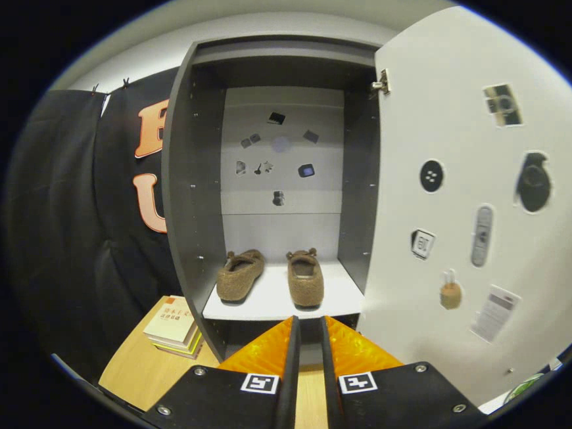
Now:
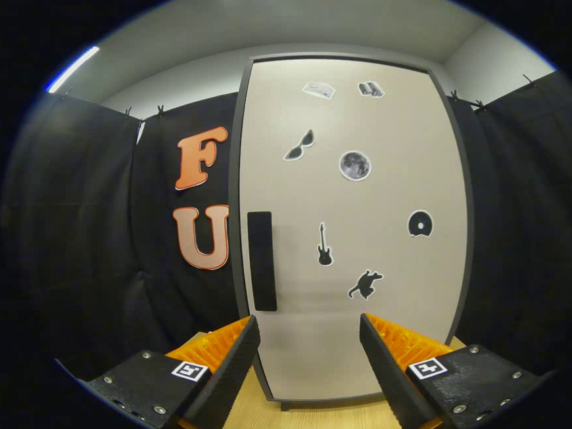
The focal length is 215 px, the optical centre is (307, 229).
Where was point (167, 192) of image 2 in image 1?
[128, 160]
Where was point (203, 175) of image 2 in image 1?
[160, 142]
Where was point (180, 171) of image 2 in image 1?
[140, 139]
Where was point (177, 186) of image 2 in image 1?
[137, 155]
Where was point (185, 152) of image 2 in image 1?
[145, 121]
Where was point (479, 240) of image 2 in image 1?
hidden
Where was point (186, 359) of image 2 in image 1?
on the gripper
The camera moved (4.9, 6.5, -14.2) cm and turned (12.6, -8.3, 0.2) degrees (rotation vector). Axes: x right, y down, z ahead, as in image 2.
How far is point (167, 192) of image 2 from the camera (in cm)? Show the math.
Same point in image 1: (128, 160)
Lens distortion: too large to triangulate
Depth ≈ 92.8 cm
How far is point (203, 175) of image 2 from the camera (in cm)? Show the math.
Same point in image 1: (160, 142)
Lens distortion: too large to triangulate
Depth ≈ 91.1 cm
